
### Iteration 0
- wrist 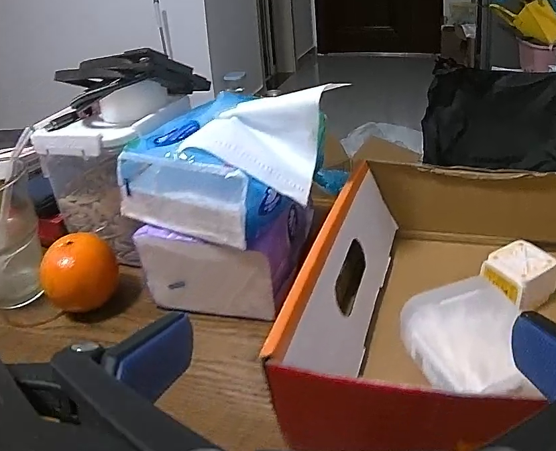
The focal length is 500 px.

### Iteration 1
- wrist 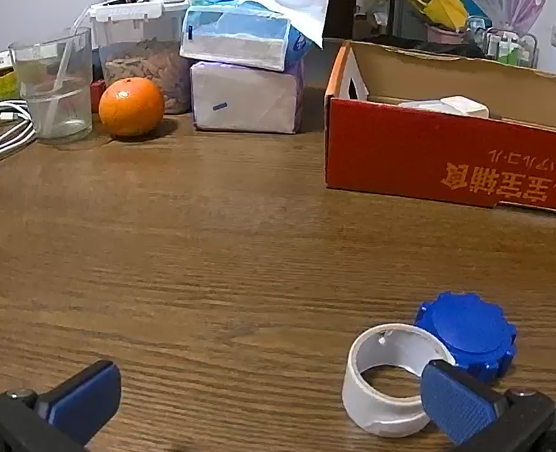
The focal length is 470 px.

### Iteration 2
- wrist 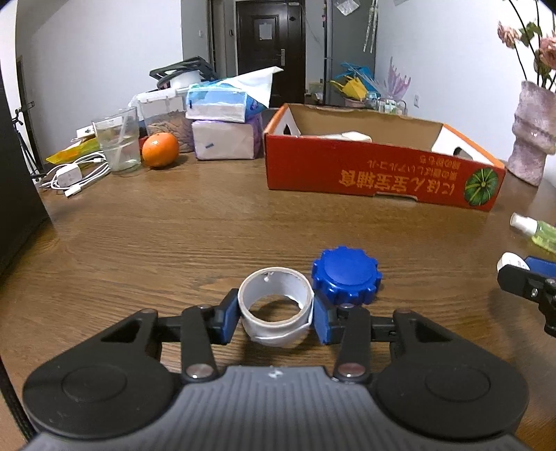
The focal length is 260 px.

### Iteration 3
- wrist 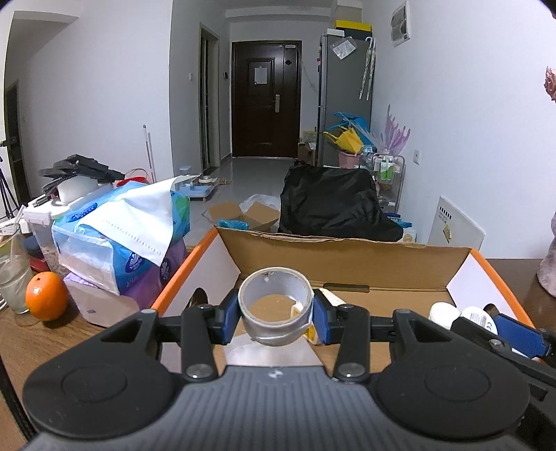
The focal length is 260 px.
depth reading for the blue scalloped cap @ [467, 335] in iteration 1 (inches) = 7.8
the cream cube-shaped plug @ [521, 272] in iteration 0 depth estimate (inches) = 11.7
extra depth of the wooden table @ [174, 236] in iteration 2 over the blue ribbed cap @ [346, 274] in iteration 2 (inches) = 2.7
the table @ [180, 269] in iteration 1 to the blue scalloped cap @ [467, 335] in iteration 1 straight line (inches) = 6.3
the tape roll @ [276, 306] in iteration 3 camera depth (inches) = 10.9
